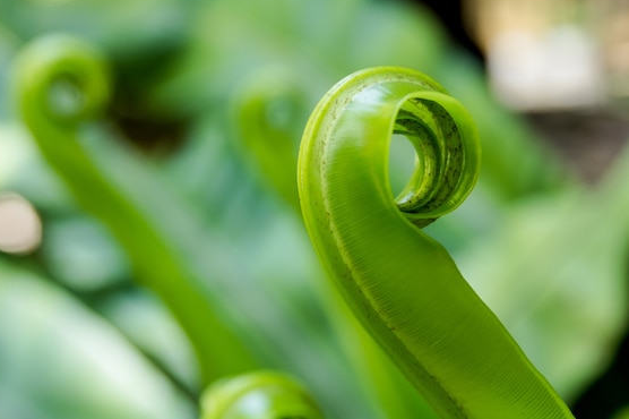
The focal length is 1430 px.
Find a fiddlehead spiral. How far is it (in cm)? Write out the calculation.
Pixel: (151, 254)
Endpoints: (28, 46), (225, 373)
Size in pixels = sqrt((225 - 28)^2 + (373 - 46)^2) = 382 px
Physical size: about 14.0 cm
Distance = focal length * physical size / size in pixels = 1430 * 14.0 / 382 = 52.4 cm
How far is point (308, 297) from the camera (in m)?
0.614
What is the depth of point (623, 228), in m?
0.528
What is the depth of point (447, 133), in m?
0.343
